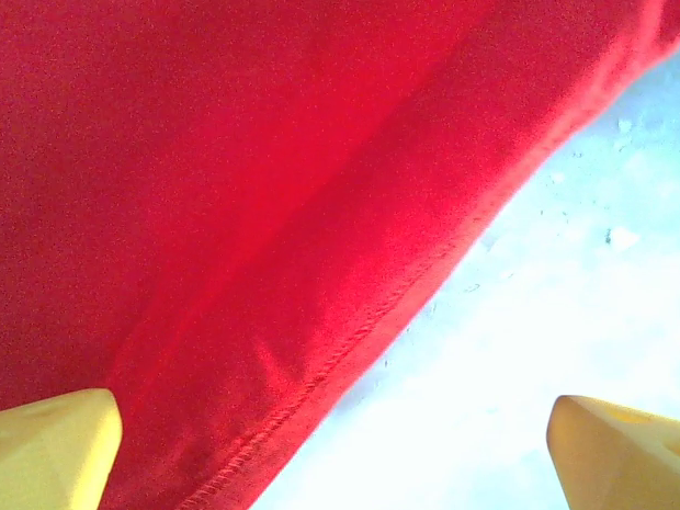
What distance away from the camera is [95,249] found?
6.45 inches

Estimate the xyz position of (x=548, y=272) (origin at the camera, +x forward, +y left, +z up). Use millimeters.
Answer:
(195, -94, -8)

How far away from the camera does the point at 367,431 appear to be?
0.17m

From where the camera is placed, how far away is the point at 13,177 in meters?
0.17

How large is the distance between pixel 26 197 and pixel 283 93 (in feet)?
0.36

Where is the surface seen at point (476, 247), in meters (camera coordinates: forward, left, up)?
(0.192, -0.060, 0.003)

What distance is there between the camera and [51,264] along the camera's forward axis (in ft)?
0.53

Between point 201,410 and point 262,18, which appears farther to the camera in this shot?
point 262,18

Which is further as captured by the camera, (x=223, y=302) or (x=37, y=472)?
(x=223, y=302)

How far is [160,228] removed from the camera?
0.17m

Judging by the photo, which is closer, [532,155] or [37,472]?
[37,472]

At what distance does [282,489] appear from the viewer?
166mm

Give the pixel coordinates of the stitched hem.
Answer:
(348, 342)

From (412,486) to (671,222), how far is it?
0.17 metres

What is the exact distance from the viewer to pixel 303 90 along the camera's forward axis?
0.614ft

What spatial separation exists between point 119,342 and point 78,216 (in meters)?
0.05

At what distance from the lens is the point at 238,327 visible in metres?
0.16

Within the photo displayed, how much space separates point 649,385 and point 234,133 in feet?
0.70
